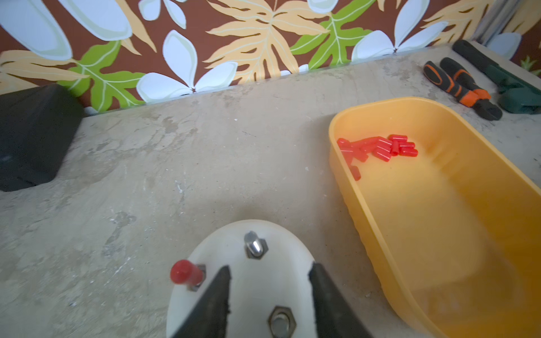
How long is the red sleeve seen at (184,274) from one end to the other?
2.0 centimeters
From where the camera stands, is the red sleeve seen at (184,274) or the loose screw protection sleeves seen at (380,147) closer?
the red sleeve
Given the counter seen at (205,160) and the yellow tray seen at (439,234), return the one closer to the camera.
the yellow tray
